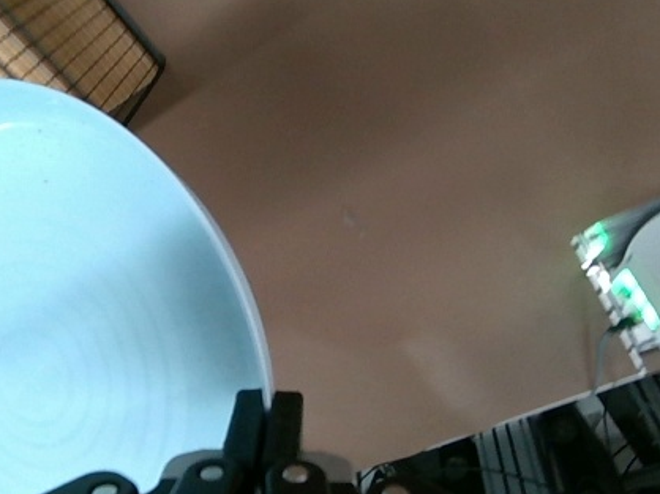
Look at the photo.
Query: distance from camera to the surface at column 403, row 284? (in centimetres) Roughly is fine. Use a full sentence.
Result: In this image, the depth of the surface at column 403, row 284 is roughly 74 centimetres.
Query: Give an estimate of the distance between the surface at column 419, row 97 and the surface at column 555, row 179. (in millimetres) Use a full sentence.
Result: The distance of the surface at column 419, row 97 from the surface at column 555, row 179 is about 177 millimetres.
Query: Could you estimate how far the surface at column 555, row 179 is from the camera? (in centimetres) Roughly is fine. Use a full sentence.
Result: The surface at column 555, row 179 has a depth from the camera of 65 centimetres.
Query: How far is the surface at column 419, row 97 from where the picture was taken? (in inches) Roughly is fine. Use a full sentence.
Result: The camera sees the surface at column 419, row 97 at a depth of 23 inches.
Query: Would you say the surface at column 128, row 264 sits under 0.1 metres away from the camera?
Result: Nope.
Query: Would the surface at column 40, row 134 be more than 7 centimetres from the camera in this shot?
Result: Yep.
